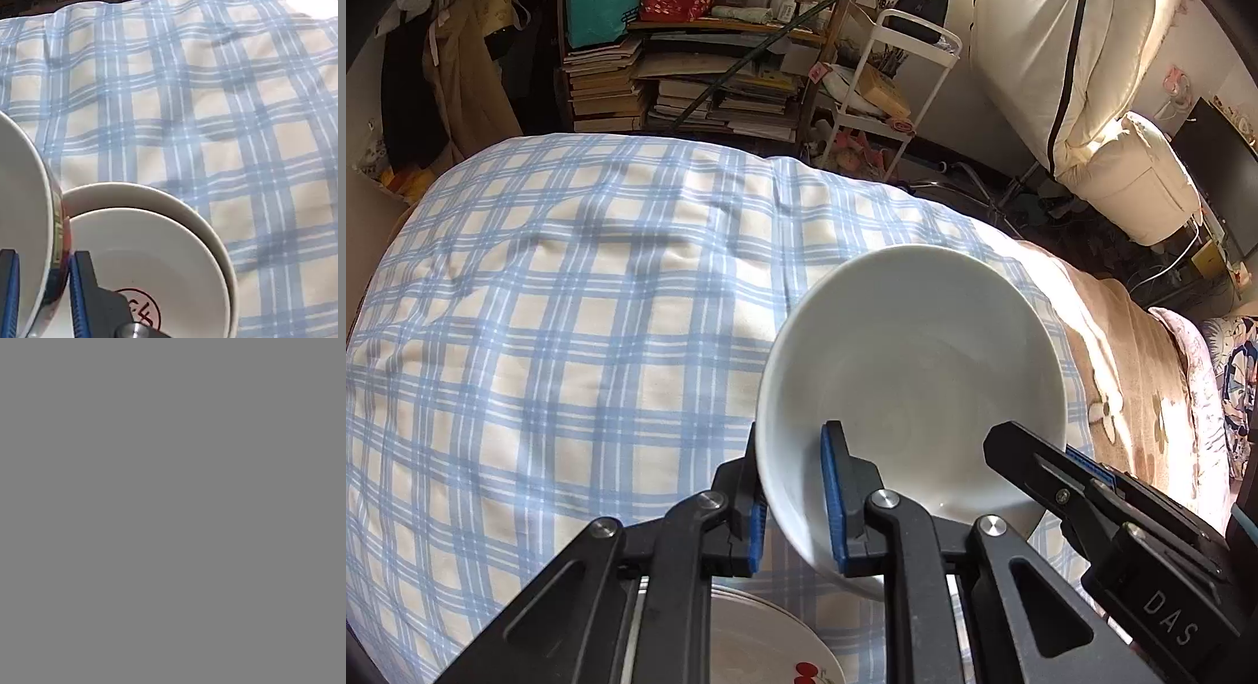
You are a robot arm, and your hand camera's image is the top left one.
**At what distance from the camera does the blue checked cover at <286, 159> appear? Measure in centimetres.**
approx. 25.6 centimetres

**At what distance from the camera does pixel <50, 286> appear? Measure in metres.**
approx. 0.098 metres

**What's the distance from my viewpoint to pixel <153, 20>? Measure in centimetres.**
approx. 34.3 centimetres

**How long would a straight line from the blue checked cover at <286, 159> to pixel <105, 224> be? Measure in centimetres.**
approx. 14.0 centimetres

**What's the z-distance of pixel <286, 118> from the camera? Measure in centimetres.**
approx. 27.2 centimetres

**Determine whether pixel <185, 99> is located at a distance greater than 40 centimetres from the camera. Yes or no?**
no

